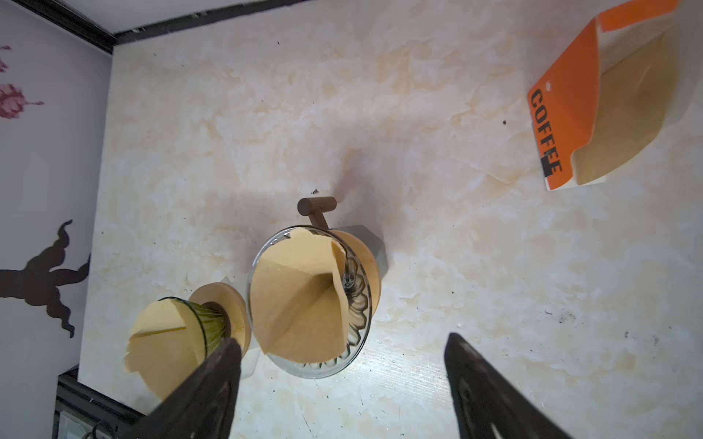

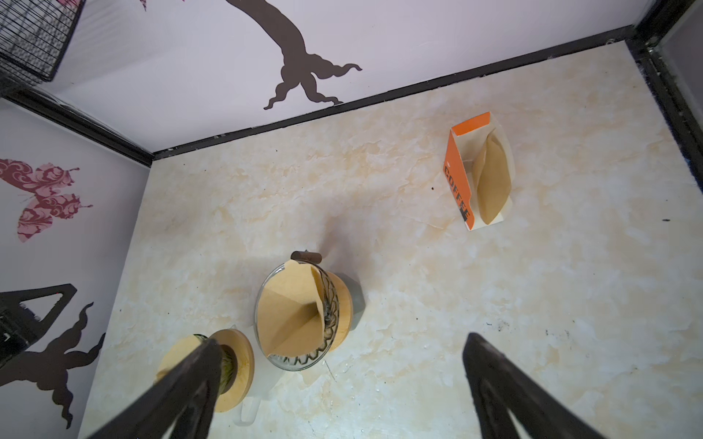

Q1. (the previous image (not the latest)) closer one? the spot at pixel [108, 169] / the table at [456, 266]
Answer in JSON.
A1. {"result": "table at [456, 266]"}

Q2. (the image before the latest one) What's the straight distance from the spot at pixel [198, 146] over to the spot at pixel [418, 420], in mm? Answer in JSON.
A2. {"result_mm": 535}

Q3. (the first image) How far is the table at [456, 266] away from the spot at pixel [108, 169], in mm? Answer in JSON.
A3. {"result_mm": 713}

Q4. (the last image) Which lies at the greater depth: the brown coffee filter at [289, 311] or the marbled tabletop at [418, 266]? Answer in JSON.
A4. {"result": "marbled tabletop"}

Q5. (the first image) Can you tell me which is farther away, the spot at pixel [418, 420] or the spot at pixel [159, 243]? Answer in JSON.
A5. {"result": "spot at pixel [159, 243]"}

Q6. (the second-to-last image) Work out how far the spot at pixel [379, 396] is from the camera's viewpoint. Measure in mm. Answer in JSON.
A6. {"result_mm": 329}

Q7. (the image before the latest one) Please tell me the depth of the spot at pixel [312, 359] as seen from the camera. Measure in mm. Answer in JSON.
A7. {"result_mm": 186}

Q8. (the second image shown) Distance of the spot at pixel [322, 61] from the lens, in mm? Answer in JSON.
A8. {"result_mm": 508}

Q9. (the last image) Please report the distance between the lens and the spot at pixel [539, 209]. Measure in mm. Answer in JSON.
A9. {"result_mm": 371}

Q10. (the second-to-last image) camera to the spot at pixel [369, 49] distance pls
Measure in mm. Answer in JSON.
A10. {"result_mm": 364}

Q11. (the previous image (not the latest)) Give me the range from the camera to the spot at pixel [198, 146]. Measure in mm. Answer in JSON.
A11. {"result_mm": 462}

